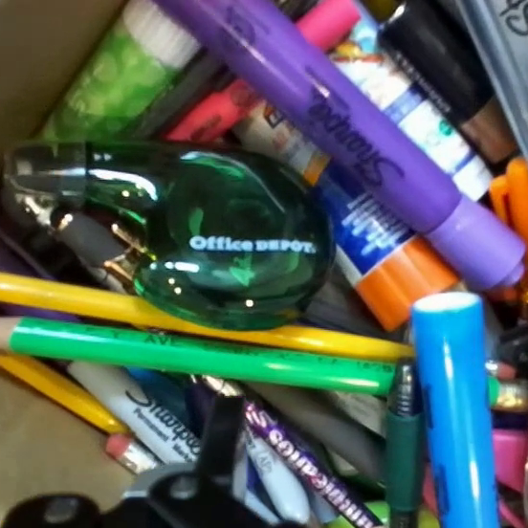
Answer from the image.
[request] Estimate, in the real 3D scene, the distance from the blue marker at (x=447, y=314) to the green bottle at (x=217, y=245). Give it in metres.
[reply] Best guess: 0.058 metres.
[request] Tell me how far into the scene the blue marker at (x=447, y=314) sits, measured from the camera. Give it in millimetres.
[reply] Roughly 172 millimetres from the viewpoint.
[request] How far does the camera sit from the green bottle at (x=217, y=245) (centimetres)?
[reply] The camera is 16.8 centimetres from the green bottle at (x=217, y=245).
